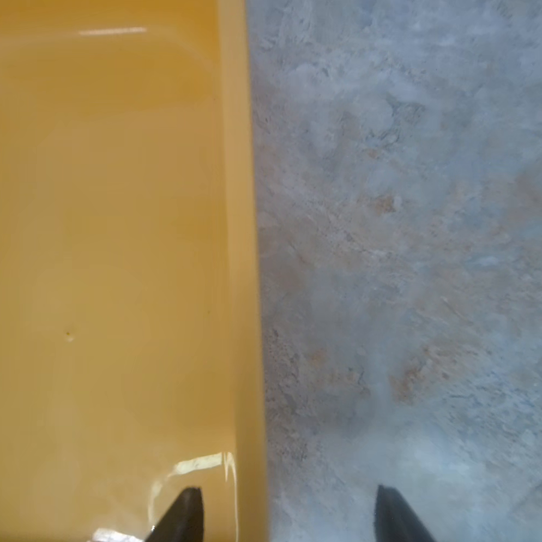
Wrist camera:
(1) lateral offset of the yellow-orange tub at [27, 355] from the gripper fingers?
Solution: 98mm left
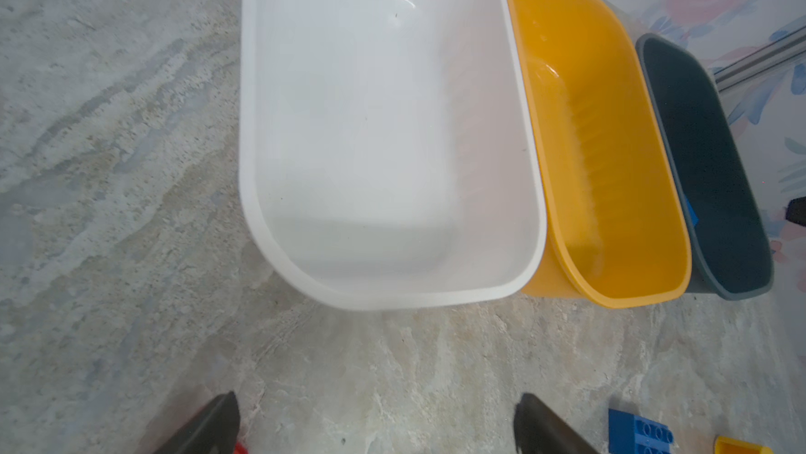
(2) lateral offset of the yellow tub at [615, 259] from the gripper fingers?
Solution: 222mm right
